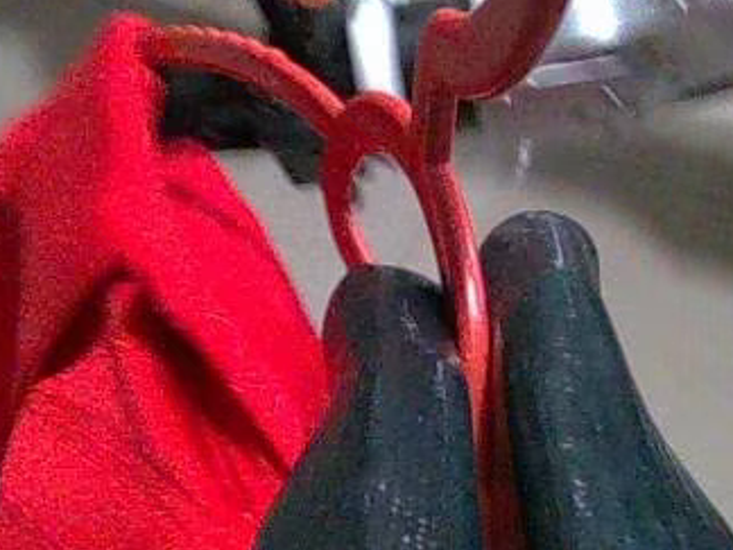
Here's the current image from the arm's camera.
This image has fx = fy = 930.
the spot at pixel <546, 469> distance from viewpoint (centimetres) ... 6.8
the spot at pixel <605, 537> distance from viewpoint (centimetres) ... 6.3
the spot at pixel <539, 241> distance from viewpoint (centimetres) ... 9.0
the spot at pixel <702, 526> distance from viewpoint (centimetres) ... 6.6
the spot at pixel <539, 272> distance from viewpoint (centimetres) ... 8.5
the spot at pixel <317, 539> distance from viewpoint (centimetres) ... 6.6
